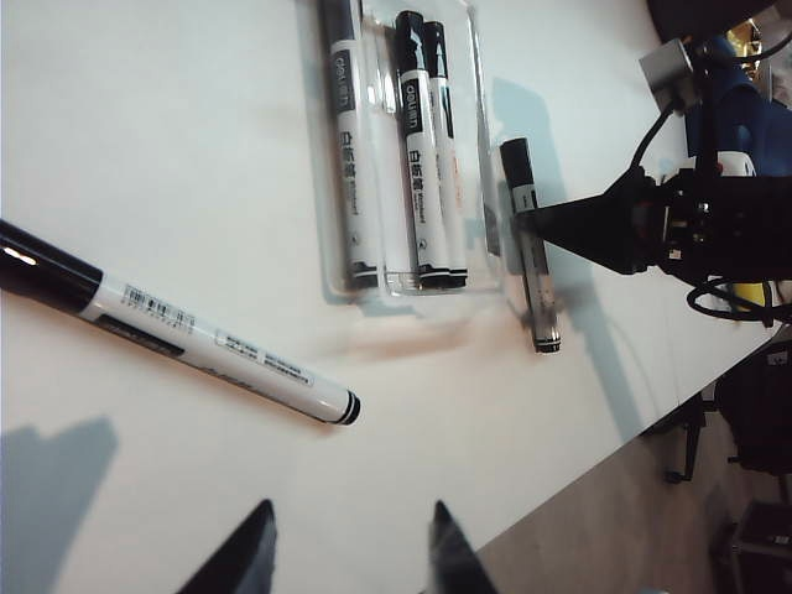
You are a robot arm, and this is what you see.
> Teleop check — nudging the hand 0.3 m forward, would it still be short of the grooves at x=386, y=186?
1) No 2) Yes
1
